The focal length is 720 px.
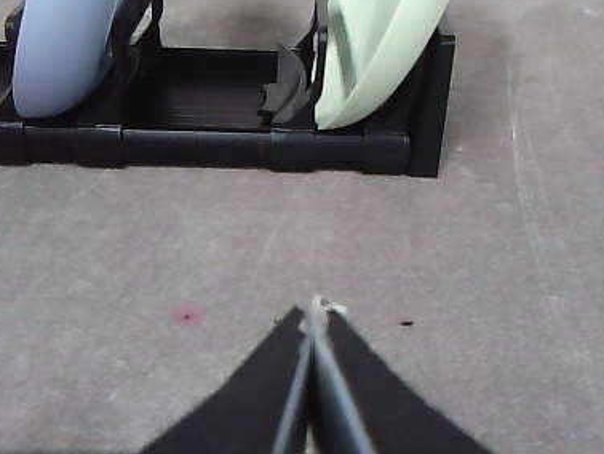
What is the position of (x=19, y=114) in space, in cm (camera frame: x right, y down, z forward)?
(-13.9, -5.6, 35.7)

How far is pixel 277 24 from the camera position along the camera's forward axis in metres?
0.550

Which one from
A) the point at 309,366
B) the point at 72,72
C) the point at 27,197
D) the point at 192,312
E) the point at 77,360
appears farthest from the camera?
the point at 27,197

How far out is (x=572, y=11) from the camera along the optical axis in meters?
0.581

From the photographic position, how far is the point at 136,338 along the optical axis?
28.7cm

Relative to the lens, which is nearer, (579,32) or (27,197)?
(27,197)

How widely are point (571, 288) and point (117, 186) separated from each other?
0.734 feet

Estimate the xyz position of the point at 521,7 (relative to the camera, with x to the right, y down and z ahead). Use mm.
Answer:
(183, -183, 588)

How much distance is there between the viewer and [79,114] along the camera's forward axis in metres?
0.371

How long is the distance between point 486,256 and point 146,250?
0.510ft

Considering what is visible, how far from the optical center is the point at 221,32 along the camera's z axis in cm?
53.4

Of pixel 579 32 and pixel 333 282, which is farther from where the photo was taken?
pixel 579 32

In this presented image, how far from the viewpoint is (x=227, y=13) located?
565 millimetres

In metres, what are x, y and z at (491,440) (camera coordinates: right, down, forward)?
(0.066, 0.074, 0.253)

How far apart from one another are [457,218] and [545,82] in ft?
0.581

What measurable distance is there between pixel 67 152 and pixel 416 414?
32.6 centimetres

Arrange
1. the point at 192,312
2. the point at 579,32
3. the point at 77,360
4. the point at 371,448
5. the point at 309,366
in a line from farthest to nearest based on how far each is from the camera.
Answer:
the point at 579,32 → the point at 192,312 → the point at 77,360 → the point at 309,366 → the point at 371,448

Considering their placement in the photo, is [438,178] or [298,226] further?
[438,178]

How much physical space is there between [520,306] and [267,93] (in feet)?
0.669

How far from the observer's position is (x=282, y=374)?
0.328 ft

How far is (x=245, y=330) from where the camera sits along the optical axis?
0.292 metres

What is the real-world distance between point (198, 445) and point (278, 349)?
28 millimetres

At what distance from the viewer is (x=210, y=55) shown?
18.00 inches
